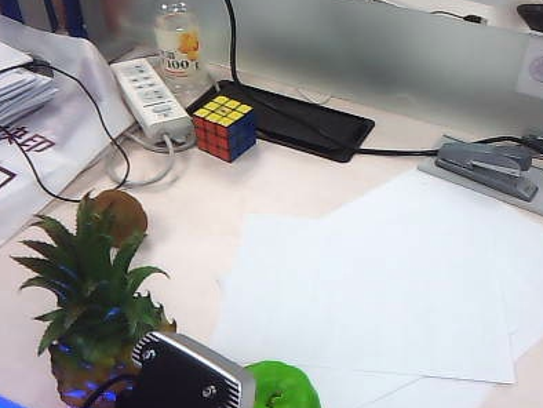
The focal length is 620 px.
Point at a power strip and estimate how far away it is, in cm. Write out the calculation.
Pixel: (153, 105)
Edges: (131, 112), (168, 90)
Apparent size = √((168 − 131)² + (112 − 90)²) = 43 px
True size ≈ 6.1 cm
Distance from the camera = focal length × true size / apparent size = 620 × 6.1 / 43 = 88.0 cm
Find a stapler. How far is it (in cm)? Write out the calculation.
Pixel: (499, 167)
Edges: (483, 183), (497, 146)
Apparent size = √((497 − 483)² + (183 − 146)²) = 40 px
True size ≈ 5.2 cm
Distance from the camera = focal length × true size / apparent size = 620 × 5.2 / 40 = 80.6 cm
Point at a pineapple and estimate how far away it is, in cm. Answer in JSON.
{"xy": [101, 316], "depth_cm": 45.4}
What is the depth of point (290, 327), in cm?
63.9
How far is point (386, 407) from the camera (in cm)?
57.6
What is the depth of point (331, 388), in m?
0.588
